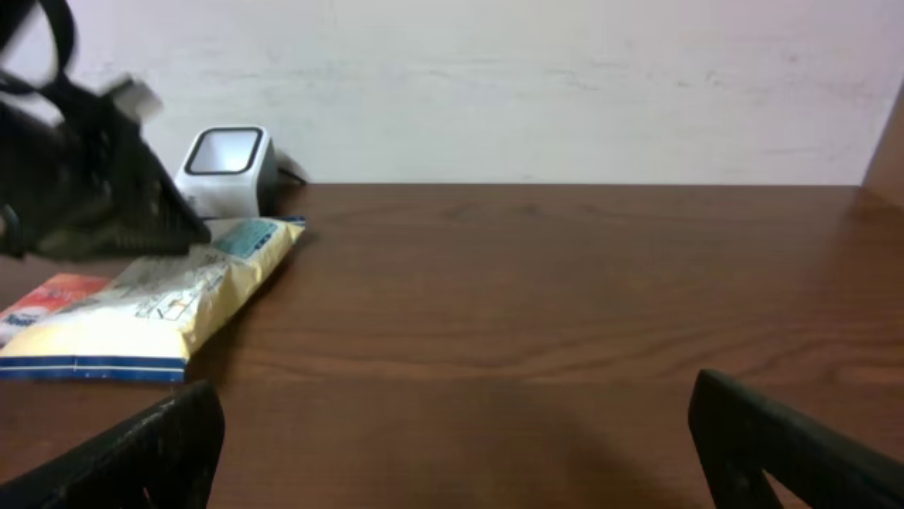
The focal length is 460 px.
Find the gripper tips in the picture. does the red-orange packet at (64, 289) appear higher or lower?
higher
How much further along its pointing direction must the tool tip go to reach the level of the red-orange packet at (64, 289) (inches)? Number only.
9.4
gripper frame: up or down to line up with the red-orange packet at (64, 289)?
down
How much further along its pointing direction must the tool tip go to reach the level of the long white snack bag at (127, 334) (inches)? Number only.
7.1
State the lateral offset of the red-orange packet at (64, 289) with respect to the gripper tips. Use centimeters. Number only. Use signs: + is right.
-30.3
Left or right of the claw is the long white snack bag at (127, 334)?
left
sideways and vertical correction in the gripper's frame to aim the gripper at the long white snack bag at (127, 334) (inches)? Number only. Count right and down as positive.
(-8.5, 4.1)
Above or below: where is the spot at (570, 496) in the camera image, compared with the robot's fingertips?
below
